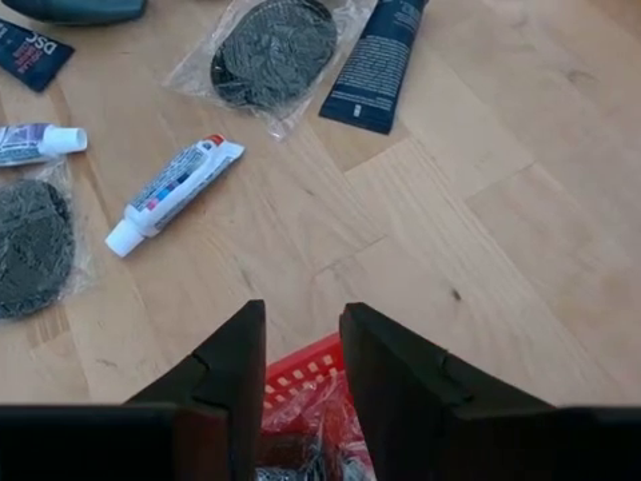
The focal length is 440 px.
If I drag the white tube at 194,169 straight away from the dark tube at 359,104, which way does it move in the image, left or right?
left
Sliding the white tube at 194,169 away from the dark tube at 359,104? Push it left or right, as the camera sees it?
left
